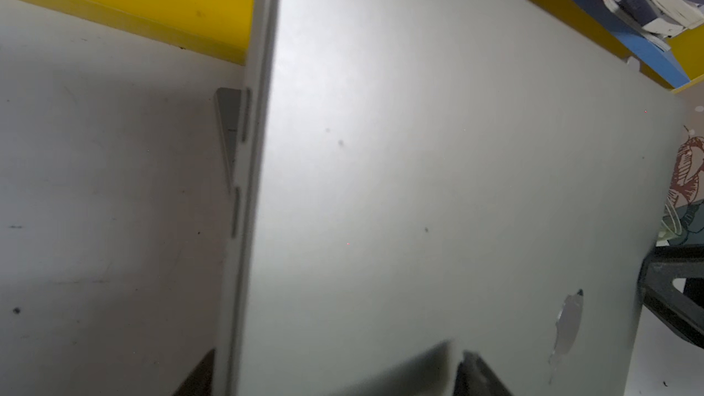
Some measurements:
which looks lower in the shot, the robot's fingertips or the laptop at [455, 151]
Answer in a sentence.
The robot's fingertips are lower in the shot.
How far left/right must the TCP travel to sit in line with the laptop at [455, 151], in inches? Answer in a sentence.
To line the gripper up with the laptop at [455, 151], it needs to move 1.0 in right.
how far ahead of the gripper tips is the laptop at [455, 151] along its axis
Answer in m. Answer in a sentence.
The approach-axis offset between the TCP and the laptop at [455, 151] is 0.016 m.
